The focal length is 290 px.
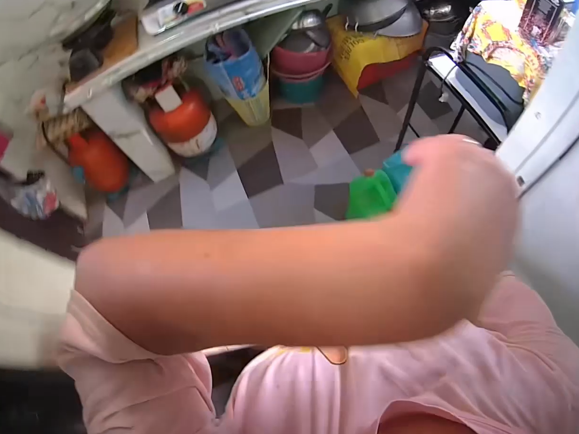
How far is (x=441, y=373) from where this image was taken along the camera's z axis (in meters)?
0.185

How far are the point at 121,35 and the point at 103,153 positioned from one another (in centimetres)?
65.7

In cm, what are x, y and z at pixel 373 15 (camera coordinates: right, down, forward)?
(47.8, -109.8, 127.5)

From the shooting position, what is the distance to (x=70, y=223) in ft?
5.307

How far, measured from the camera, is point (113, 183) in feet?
4.965

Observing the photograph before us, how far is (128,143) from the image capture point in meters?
1.290

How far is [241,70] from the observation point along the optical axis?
3.959ft

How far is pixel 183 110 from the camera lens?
128.9 cm

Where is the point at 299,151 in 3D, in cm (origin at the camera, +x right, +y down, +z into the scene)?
(5.7, -36.3, 159.2)

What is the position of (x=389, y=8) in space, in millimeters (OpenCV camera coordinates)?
(565, -1129, 1229)

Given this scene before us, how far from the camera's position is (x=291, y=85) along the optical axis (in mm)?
1542

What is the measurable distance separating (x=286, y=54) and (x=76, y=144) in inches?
47.72

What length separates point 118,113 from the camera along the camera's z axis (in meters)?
1.142

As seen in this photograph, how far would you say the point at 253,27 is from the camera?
4.043ft
